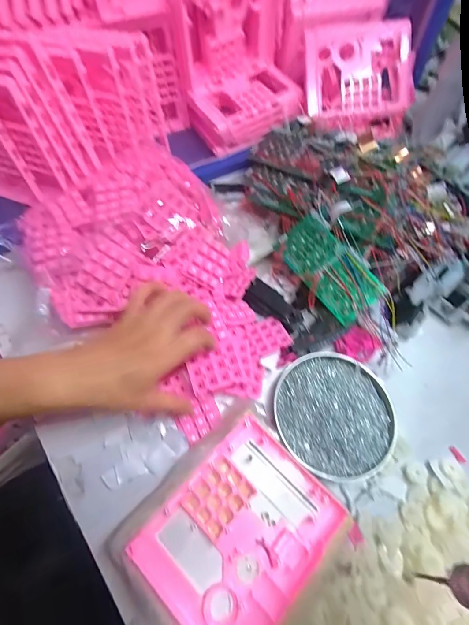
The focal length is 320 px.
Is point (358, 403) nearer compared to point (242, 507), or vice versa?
point (242, 507)

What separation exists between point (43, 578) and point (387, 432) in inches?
15.46

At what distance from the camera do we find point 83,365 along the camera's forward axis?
281mm

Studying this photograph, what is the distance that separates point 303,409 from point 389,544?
5.84 inches

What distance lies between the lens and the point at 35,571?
1.081ft

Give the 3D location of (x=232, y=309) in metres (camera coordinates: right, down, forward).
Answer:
(-0.003, -0.004, 0.405)

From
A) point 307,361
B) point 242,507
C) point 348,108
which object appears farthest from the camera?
point 348,108

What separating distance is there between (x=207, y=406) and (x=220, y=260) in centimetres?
17.4

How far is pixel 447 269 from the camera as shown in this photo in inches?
16.12

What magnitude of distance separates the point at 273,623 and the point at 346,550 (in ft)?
0.304

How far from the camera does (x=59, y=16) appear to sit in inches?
16.03

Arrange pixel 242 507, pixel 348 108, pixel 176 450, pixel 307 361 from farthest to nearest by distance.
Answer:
pixel 348 108 > pixel 307 361 > pixel 176 450 > pixel 242 507

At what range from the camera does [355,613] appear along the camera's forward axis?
0.957 feet

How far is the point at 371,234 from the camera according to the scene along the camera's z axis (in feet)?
1.333

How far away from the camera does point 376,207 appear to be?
0.406 meters

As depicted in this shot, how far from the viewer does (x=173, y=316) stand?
12.56 inches

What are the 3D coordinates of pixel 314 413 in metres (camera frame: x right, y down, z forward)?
(0.091, 0.114, 0.363)

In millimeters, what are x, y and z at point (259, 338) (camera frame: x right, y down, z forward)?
(31, 33, 399)

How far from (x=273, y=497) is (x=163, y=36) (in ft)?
1.978

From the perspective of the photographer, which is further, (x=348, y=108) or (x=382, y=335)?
(x=348, y=108)

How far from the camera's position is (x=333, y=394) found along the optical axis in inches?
14.41

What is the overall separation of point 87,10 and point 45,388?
47.1cm

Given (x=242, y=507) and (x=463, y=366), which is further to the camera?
(x=463, y=366)
